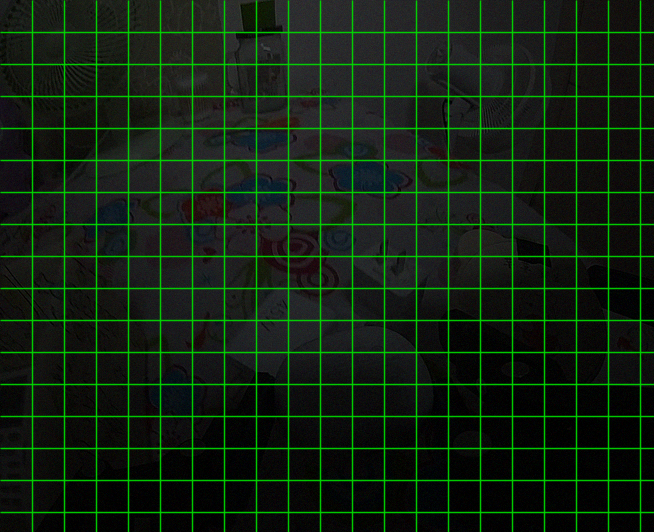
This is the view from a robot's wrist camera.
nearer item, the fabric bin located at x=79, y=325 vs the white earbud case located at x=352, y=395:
The white earbud case
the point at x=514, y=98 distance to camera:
58.4 centimetres
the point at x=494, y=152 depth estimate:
68.6 centimetres
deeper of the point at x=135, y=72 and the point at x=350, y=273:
The point at x=135, y=72
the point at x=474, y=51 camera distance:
75.5 centimetres
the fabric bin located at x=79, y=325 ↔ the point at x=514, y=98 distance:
76.5 centimetres
